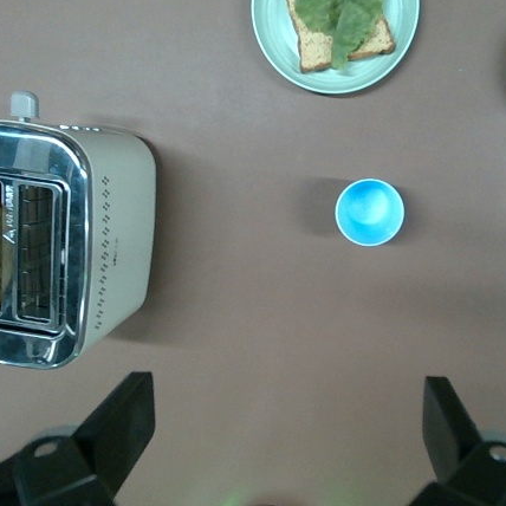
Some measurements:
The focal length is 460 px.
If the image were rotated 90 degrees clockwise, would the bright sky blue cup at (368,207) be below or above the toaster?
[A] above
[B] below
B
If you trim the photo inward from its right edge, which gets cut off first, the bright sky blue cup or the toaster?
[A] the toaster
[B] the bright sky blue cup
B
